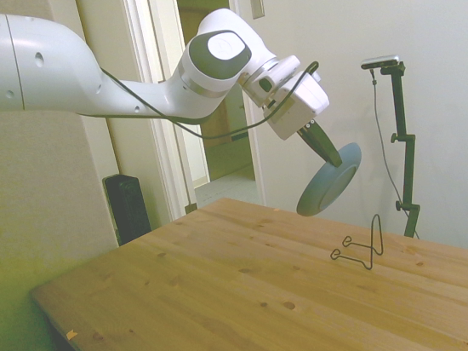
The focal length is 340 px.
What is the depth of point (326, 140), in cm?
61.5
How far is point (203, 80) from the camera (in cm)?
51.8
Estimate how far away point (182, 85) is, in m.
0.549
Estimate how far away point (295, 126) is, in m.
0.618
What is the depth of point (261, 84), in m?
0.566
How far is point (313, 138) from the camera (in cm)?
61.2
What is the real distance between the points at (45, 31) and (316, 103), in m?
0.362
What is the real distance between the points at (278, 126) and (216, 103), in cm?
14.9
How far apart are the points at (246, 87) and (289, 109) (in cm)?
8.8
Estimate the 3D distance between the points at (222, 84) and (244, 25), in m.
0.131
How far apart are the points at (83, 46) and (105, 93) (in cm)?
7.5
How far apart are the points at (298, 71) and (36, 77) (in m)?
0.354
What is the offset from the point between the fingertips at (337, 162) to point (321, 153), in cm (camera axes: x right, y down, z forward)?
-3.0, -1.6, 0.0
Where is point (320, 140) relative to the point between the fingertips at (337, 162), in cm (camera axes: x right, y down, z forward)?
-3.5, -4.0, -2.1
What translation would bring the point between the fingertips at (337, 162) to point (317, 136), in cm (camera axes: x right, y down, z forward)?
-4.0, -4.6, -2.3
